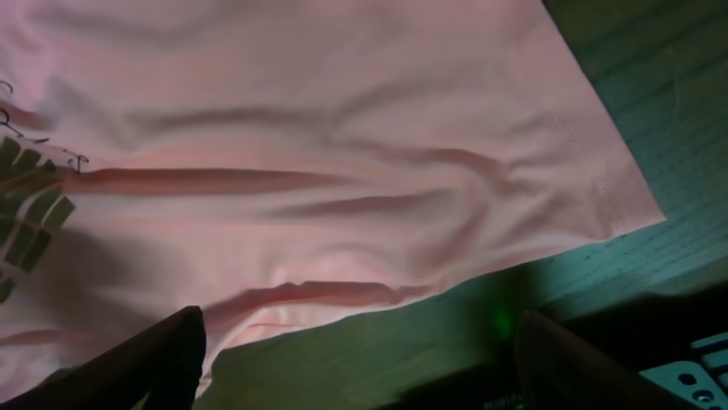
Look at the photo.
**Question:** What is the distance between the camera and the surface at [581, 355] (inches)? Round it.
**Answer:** That's 3 in.

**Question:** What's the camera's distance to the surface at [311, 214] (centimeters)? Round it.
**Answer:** Around 21 cm.

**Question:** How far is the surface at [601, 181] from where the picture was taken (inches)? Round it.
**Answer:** Maybe 7 in.

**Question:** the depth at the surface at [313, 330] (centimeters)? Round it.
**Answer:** The surface at [313, 330] sits about 27 cm away.

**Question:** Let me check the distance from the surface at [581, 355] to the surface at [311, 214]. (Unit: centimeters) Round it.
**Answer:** That's roughly 15 cm.

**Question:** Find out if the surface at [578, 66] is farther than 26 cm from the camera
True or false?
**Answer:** false

